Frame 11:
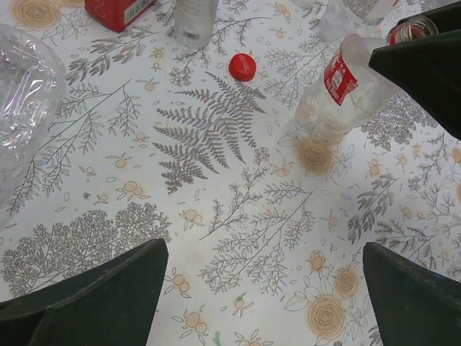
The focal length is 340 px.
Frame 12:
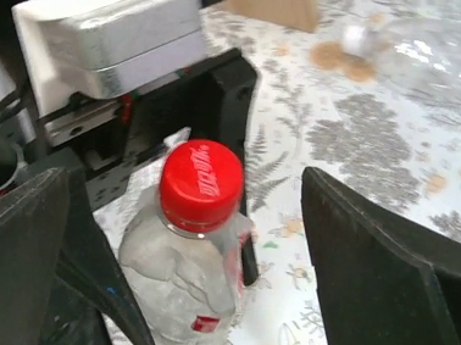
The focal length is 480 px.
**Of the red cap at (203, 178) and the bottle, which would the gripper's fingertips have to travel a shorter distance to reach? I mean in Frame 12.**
The red cap

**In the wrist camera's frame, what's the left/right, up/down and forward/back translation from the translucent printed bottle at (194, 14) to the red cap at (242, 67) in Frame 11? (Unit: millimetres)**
Right 43mm, down 34mm and forward 42mm

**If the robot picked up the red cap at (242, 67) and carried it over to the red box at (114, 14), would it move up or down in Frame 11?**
Up

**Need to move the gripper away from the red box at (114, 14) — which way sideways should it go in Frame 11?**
Right

